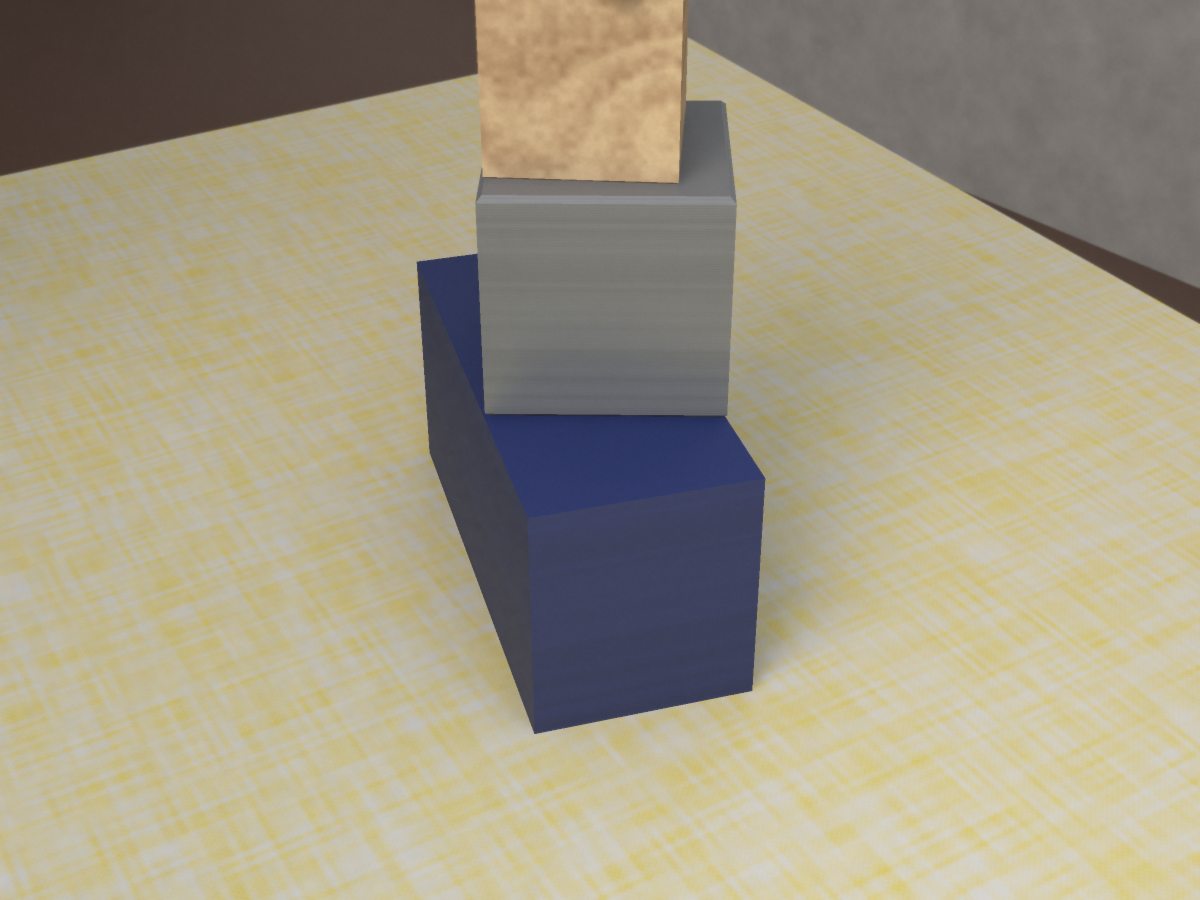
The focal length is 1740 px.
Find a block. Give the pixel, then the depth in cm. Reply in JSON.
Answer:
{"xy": [593, 533], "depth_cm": 32.4}

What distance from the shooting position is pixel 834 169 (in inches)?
22.49

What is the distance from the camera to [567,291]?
33.0cm

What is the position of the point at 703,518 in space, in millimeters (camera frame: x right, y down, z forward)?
(20, 13, 329)

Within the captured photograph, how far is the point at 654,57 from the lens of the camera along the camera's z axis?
0.310 m

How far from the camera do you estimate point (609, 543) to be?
1.070ft

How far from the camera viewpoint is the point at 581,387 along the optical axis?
341 mm

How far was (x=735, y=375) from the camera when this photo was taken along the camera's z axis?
46.2 cm

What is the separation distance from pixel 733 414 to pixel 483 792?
0.147 metres

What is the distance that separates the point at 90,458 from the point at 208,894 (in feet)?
0.497

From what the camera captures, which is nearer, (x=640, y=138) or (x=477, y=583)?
(x=640, y=138)

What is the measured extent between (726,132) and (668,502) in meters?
0.077

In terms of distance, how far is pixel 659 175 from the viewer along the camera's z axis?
323 mm

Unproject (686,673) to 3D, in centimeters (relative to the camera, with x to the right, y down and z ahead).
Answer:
(1.7, 4.5, 35.0)

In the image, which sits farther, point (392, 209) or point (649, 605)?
point (392, 209)

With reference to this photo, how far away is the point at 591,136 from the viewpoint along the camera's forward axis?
12.57 inches

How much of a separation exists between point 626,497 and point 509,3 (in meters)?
0.092

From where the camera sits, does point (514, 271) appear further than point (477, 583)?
No
